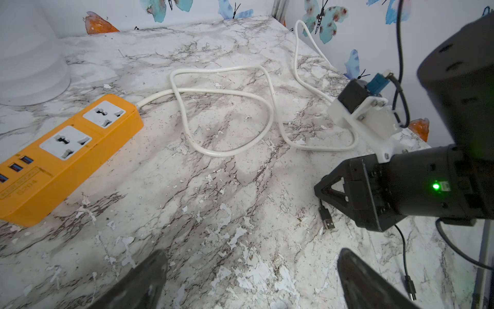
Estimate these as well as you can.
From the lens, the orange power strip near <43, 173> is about 17.3 centimetres away.
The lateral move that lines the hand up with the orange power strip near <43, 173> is 20.5 centimetres left.
